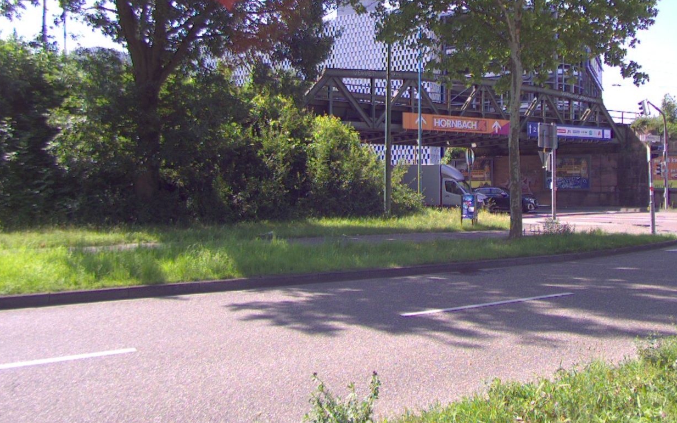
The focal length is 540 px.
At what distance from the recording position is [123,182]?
21.1m

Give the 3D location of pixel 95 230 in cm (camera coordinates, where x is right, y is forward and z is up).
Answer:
(-725, 1697, -50)

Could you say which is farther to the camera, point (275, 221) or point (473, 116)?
point (473, 116)

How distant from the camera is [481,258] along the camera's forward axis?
36.4ft

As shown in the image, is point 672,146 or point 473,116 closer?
point 473,116

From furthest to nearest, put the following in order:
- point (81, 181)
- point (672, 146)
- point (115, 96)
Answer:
point (672, 146) > point (81, 181) > point (115, 96)

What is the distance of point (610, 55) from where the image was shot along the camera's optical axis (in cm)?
1524

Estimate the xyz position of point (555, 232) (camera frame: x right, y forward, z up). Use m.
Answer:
(5.67, 13.76, -0.54)

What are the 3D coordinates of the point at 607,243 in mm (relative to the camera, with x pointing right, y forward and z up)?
(6835, 13304, -793)

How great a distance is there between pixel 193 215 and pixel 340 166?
21.0ft

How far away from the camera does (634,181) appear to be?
42.0 meters

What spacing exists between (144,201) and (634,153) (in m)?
38.3

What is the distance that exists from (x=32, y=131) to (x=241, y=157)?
761cm

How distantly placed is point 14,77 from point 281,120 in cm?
1028

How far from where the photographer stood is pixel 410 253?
11311 millimetres

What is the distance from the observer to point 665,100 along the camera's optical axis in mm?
43353

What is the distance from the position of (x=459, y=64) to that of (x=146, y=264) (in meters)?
13.2

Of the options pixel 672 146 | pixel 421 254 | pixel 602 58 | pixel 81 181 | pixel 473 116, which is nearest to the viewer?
pixel 421 254

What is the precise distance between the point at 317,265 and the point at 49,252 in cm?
492

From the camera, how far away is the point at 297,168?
23.8 meters

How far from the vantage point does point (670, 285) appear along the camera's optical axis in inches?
316

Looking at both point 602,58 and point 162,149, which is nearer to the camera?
point 602,58

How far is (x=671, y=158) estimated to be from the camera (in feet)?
132
